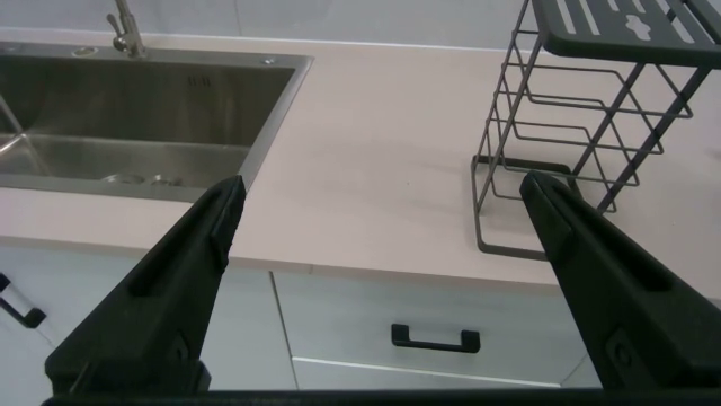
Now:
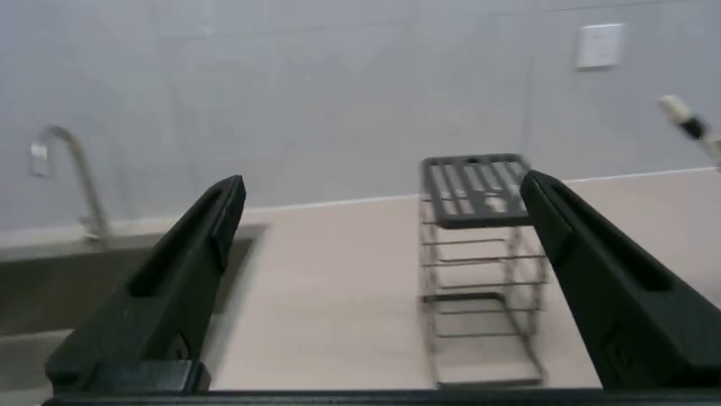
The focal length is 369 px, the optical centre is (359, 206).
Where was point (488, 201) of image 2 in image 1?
[626, 25]
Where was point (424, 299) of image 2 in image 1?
[481, 159]
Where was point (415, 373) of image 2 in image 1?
[455, 231]
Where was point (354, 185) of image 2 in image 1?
[416, 24]
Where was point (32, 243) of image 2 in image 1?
[63, 41]
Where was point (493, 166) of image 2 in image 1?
out of view
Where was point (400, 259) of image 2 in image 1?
[457, 114]
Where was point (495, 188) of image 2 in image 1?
[639, 11]
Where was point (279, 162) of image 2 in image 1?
out of view
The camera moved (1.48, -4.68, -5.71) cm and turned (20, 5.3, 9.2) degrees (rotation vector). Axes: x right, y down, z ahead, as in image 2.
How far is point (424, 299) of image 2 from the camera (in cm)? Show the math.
Same point in image 1: (481, 159)
Lens distortion: small
With the camera's turn undone = (481, 159) rotated by (-20, -5.3, -9.2) degrees = (446, 272)
Shift in y = 272 - 299 = -27 px
Pixels from centre = 272 - 206 = 66 px
Depth = (focal length · move down - pixels from centre · move ahead) / shift = (369 · (-4.68) - 66 · (-5.71)) / (-27) = (-1726.92 - (-376.86)) / (-27) = -1350.06 / (-27) = 50.0 cm
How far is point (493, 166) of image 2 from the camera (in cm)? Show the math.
Same point in image 1: out of view, so can't triangulate
Depth ≈ 38.5 cm
